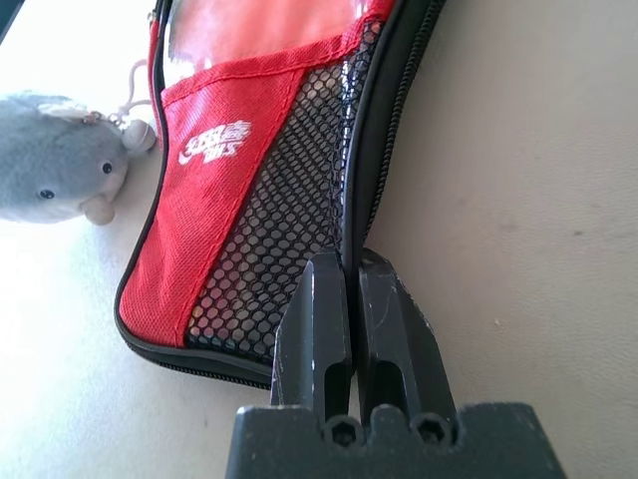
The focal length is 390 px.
Measured from the camera, the surface at <522, 245> is 4.1 in away.
From the lens, the surface at <158, 226> is about 6.4 in away.
Between the surface at <177, 204> and the surface at <291, 273>, the more distant from the lens is the surface at <177, 204>.
Going straight from the surface at <158, 226> to the surface at <132, 339> covers 1.8 in.
The distance separating the surface at <522, 245> and the surface at <219, 206> is roughly 3.8 in.
From the lens, the surface at <219, 206> is about 5.5 in away.
